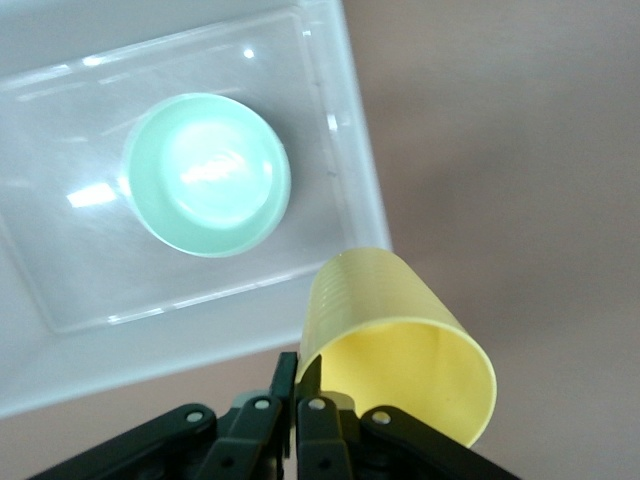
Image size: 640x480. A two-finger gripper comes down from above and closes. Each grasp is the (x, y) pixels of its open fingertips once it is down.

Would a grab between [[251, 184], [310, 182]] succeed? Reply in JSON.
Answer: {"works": true}

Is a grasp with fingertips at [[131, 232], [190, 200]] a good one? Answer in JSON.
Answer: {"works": true}

